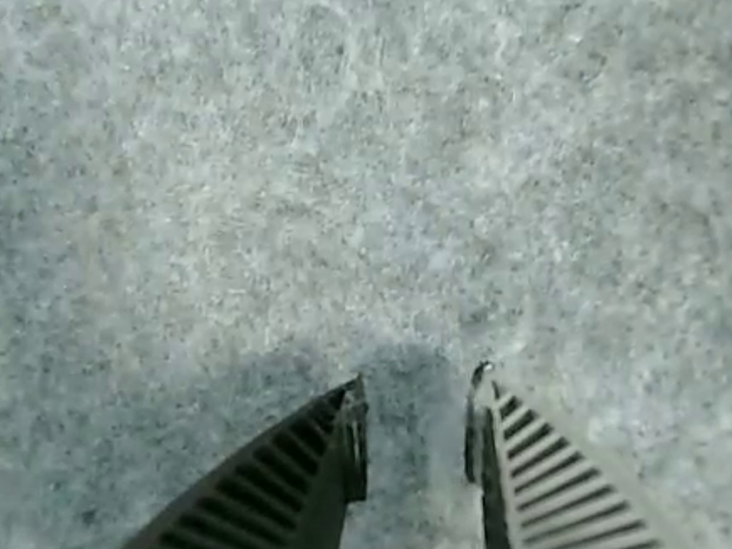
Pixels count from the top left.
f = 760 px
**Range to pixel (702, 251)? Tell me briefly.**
From where the picture was taken, pixel (702, 251) is about 12.1 cm away.

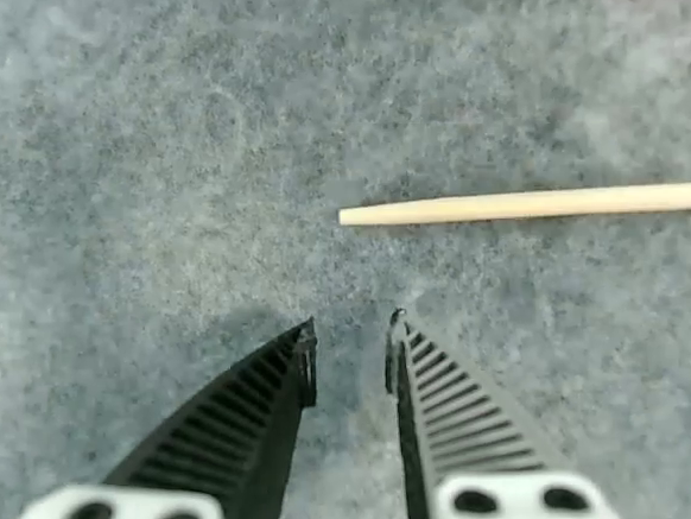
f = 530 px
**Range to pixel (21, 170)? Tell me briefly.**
From where the picture was taken, pixel (21, 170) is about 15.6 cm away.

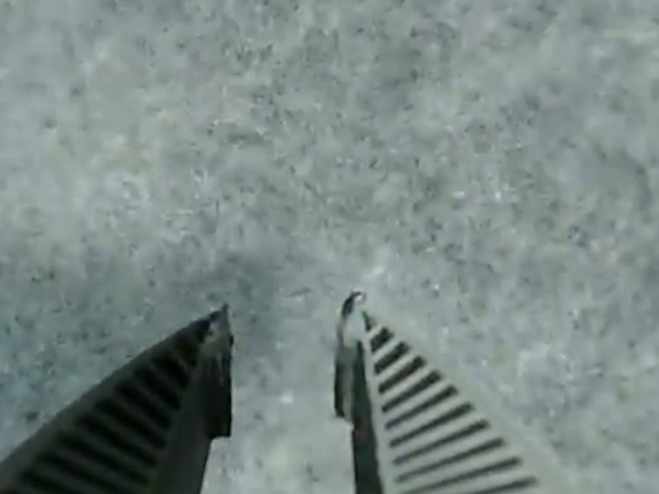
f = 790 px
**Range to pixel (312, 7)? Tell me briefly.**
From where the picture was taken, pixel (312, 7) is about 14.8 cm away.

